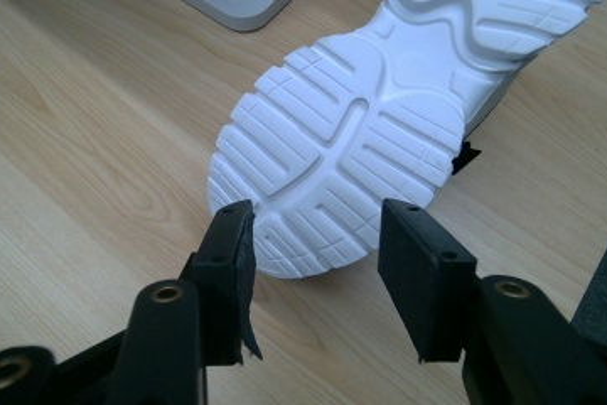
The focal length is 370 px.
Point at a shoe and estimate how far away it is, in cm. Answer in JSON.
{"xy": [341, 139], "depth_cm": 16.6}
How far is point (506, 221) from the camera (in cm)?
22.7
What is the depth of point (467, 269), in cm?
7.1
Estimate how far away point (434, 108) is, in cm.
15.6
